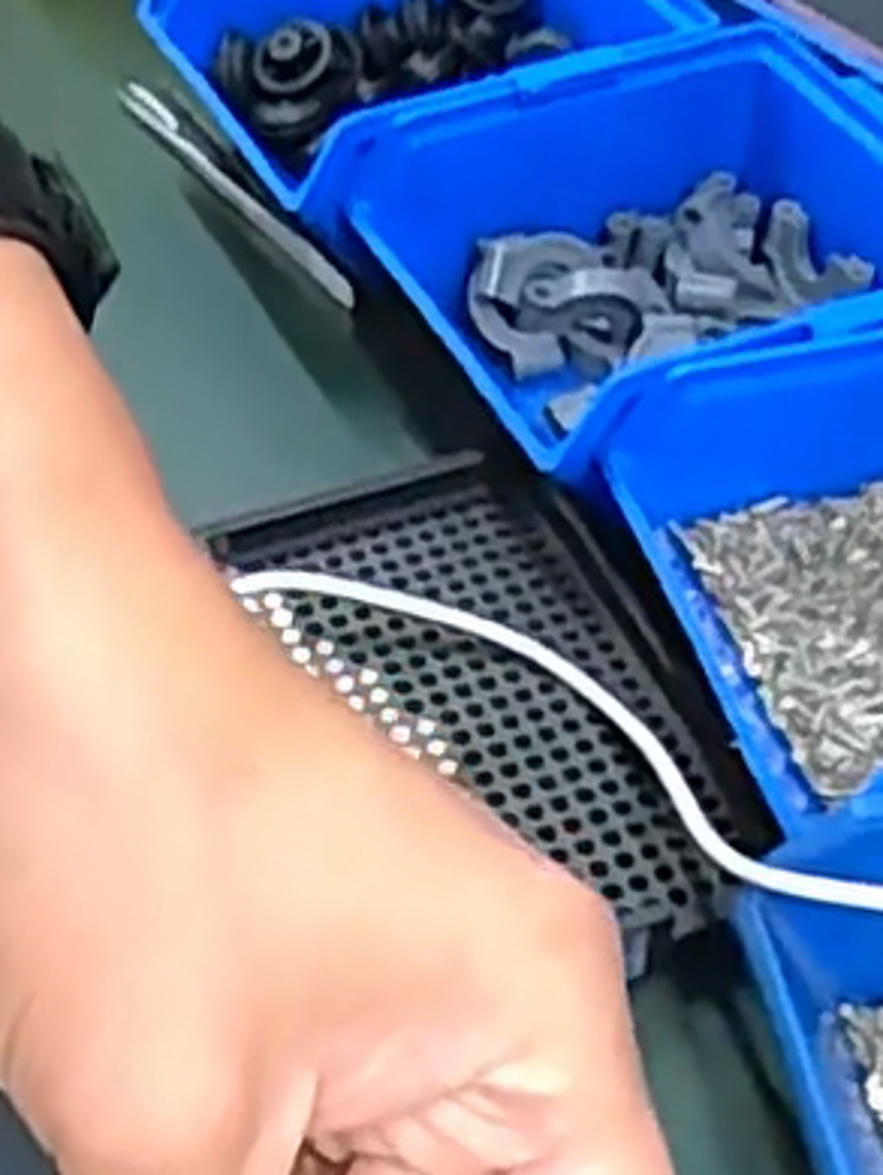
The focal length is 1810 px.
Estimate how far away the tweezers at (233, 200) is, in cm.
55.6
